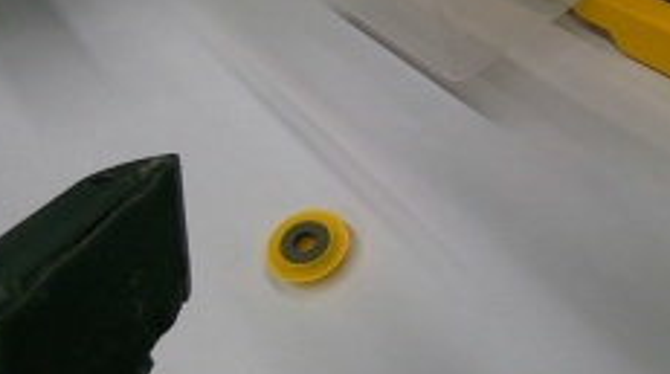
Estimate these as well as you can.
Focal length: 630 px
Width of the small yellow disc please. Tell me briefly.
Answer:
About 1.2 in, judging by the image.
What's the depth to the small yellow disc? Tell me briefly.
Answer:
Around 9.0 in.
